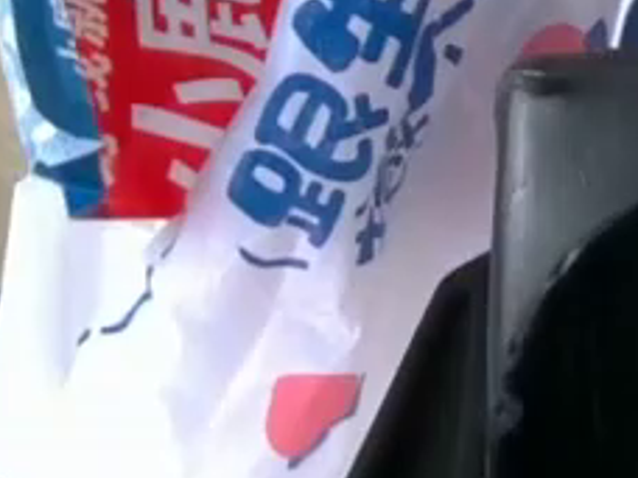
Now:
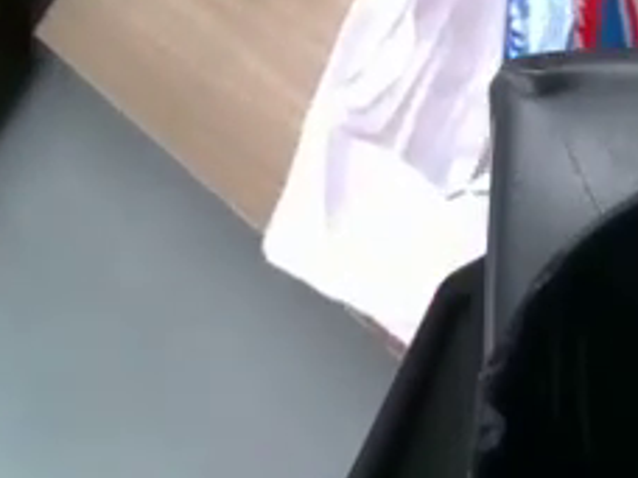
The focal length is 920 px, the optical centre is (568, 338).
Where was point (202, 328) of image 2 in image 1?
hidden
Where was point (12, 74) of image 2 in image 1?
hidden
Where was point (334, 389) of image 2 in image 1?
hidden
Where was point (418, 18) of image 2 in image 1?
hidden
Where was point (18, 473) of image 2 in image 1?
out of view
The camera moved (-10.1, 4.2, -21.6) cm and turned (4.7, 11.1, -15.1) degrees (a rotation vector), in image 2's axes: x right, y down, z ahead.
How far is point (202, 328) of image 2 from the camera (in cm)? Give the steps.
In image 1: hidden, so can't triangulate
Depth ≈ 153.2 cm
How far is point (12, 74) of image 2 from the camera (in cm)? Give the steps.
In image 1: hidden, so can't triangulate
Depth ≈ 174.2 cm
